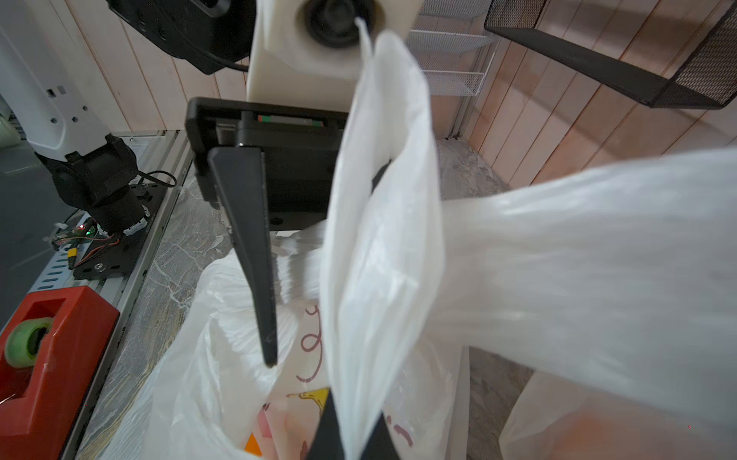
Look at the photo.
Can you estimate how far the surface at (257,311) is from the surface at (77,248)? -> approximately 496 mm
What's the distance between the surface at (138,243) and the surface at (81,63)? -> approximately 434 mm
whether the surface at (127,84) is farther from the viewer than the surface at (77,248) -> yes
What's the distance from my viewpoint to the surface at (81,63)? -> approximately 537 mm
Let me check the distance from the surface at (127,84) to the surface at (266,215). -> approximately 736 mm
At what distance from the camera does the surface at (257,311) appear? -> approximately 91 mm
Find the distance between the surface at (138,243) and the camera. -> approximately 407 mm
